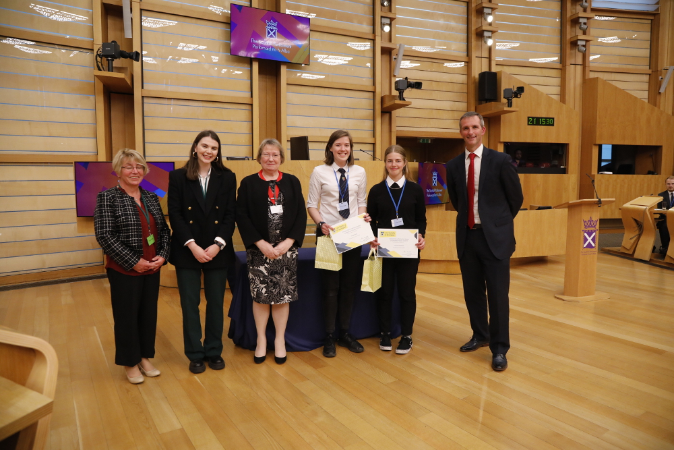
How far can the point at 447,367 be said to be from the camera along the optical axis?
287cm

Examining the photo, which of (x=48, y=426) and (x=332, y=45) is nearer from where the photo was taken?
(x=48, y=426)

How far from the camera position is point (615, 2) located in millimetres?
9922

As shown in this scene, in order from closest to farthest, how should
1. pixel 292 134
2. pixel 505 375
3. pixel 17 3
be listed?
pixel 505 375 → pixel 17 3 → pixel 292 134

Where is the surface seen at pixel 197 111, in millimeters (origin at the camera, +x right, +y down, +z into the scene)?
(-2052, -1661, 6473)

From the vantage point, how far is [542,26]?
9.41 meters

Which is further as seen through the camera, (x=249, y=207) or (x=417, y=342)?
(x=417, y=342)

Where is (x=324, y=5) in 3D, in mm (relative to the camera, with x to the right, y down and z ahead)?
(-206, -3624, 7277)

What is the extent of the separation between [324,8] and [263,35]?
1.29 metres

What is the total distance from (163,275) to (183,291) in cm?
275

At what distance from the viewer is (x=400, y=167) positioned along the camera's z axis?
304 cm

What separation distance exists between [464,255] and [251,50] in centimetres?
505

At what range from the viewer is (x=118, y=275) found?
2516mm

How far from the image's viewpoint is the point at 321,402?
7.83 feet

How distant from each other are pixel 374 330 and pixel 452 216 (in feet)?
11.0

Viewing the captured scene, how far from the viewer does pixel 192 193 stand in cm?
267

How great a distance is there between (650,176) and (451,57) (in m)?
5.35

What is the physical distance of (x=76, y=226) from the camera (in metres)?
5.83

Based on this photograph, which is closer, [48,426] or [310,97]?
[48,426]

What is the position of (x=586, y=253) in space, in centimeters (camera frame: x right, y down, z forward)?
(250, 28, 443)

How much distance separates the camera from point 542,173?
9.41 metres

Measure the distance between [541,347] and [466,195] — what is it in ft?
4.23

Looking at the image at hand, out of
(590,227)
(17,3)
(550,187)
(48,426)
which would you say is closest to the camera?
(48,426)
